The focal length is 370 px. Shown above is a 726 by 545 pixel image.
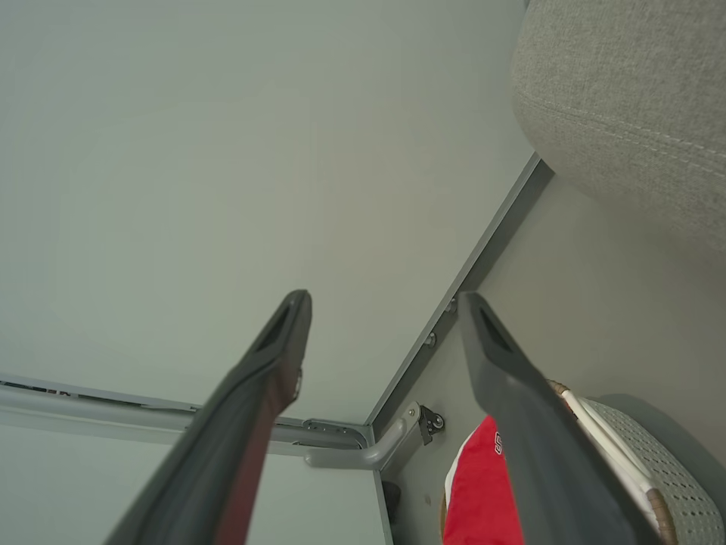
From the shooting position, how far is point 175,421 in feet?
2.508

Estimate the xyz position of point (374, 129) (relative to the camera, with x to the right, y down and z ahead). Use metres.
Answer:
(0.019, -0.226, 0.581)

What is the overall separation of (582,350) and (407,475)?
1.739 feet

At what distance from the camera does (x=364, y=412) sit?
93.6 cm

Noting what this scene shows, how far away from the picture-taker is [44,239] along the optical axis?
588 mm

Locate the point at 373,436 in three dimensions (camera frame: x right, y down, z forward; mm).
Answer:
(29, 421, 949)

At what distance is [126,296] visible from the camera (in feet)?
2.175

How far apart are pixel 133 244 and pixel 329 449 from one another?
1.871 ft

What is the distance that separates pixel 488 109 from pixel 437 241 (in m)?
0.243

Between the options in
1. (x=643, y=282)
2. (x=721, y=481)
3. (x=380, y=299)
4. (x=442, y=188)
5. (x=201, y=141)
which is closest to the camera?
(x=721, y=481)

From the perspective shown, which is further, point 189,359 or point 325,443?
point 325,443

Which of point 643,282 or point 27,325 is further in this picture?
point 27,325

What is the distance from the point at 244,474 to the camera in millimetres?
66

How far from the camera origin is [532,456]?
65mm

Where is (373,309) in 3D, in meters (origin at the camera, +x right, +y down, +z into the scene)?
(0.024, 0.078, 0.770)

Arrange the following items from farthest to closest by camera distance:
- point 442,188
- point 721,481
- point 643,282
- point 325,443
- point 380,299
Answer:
point 325,443 > point 380,299 > point 442,188 > point 643,282 > point 721,481

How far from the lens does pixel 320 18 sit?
0.496 metres

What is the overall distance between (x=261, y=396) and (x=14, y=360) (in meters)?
0.907

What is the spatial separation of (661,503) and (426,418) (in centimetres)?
51.8

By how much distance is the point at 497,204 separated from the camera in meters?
0.682

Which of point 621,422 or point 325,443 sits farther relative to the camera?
point 325,443

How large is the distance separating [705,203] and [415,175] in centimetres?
48.6

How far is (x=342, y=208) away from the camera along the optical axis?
643mm
